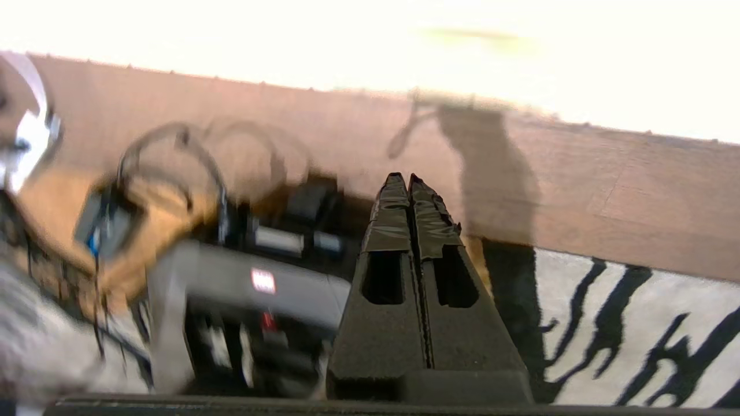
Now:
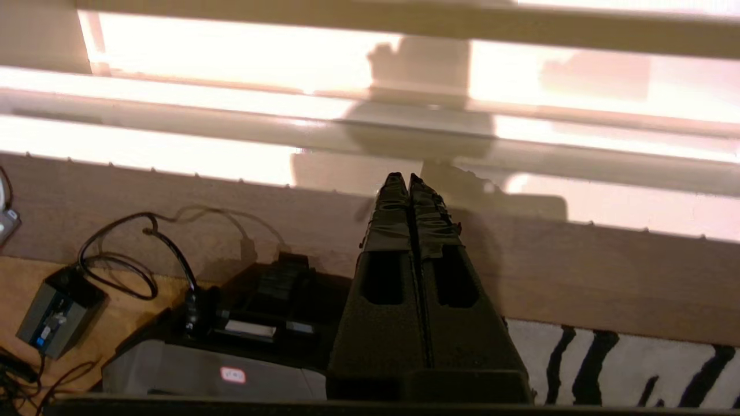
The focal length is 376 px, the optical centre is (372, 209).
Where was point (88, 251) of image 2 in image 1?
[126, 162]
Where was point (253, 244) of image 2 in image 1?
[283, 160]
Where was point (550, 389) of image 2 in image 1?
[572, 319]
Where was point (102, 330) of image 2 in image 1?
[145, 238]
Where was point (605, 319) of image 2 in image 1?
[641, 254]
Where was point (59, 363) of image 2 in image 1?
[111, 263]
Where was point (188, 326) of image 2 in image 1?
[221, 236]
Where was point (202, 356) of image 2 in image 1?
[234, 262]
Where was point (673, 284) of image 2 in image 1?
[724, 222]
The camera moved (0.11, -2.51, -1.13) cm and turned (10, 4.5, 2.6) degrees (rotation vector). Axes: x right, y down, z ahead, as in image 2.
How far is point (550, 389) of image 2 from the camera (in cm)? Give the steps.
Match in image 1: (572, 319)
Lens distortion: small
With the camera's turn undone = (572, 319) rotated by (-10, -4.5, -2.6) degrees = (554, 380)
Disparity in y = 380 - 389 = -9 px, too small to triangulate
Depth by eye: about 70.4 cm
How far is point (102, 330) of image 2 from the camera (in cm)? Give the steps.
Match in image 1: (145, 238)
Lens distortion: small
With the camera's turn undone = (145, 238) rotated by (-10, -4.5, -2.6) degrees = (97, 321)
Disparity in y = 321 - 330 = -9 px, too small to triangulate
Depth by eye: about 81.8 cm
